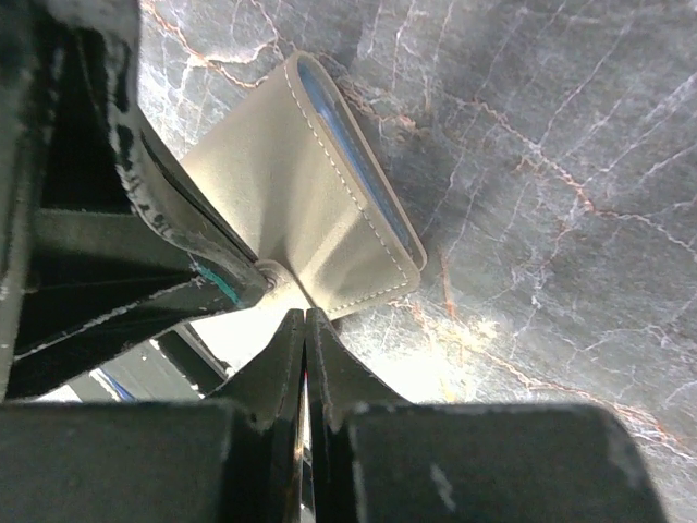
- Compare the surface at (x=356, y=73) with the surface at (x=584, y=38): which one is closer to the camera?
- The surface at (x=584, y=38).
- Does the surface at (x=503, y=158) or the surface at (x=180, y=389) sit farther from the camera?
- The surface at (x=180, y=389).
- Please report the distance between the lens and the surface at (x=69, y=367).
- 0.109 meters.
- In the actual world, the surface at (x=560, y=89) is how far from the surface at (x=503, y=158)?
- 0.021 meters.
- how far away is the surface at (x=490, y=51) from the surface at (x=356, y=73)
- 0.038 meters.
- how far away is the surface at (x=560, y=89) from the camera in this shot
- 0.117 meters.
- Estimate the camera's range to the surface at (x=490, y=51).
- 0.121 meters.
